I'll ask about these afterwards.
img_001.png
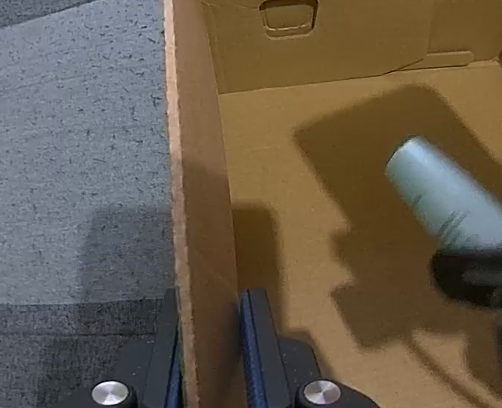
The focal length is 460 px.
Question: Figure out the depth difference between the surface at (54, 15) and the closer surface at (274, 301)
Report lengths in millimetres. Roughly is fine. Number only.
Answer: 120

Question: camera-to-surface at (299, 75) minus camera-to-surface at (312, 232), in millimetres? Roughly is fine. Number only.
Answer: 38

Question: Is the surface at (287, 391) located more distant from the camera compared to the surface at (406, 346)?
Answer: No.

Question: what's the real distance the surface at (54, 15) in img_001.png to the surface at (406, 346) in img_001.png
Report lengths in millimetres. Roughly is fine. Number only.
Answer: 339

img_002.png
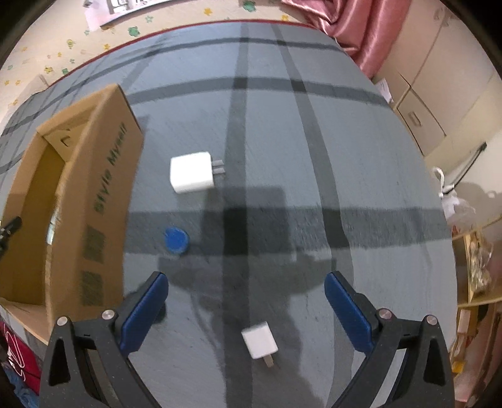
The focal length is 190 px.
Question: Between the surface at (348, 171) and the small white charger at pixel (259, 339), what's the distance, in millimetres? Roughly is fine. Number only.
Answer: 237

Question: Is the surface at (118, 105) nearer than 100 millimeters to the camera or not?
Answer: No.

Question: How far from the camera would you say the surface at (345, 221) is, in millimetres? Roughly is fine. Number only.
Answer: 213

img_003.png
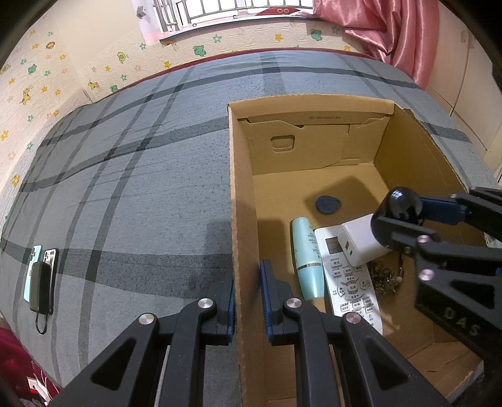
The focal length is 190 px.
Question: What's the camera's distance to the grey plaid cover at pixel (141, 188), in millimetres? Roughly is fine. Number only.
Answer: 303

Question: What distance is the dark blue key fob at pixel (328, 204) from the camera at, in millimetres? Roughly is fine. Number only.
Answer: 227

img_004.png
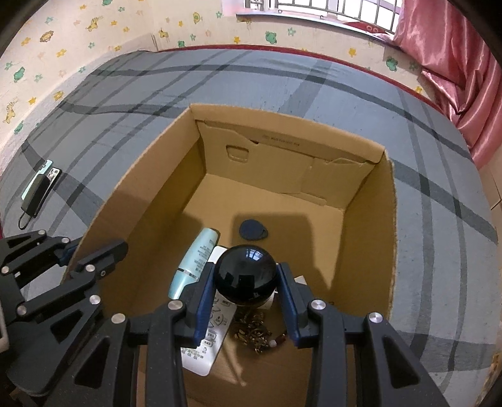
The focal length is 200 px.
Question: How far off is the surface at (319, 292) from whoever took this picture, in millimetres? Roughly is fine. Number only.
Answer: 190

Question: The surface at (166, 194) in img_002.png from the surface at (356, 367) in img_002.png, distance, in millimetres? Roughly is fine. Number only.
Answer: 320

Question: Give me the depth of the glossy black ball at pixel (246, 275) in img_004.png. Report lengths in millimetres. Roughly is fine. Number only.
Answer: 100

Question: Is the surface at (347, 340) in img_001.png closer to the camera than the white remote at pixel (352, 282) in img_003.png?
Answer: No.

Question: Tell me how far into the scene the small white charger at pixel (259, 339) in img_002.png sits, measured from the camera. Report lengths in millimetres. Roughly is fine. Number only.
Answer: 154

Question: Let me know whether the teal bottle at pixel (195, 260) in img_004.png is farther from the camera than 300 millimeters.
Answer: No.

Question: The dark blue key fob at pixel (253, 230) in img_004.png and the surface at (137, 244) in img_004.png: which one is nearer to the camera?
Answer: surface at (137, 244) in img_004.png

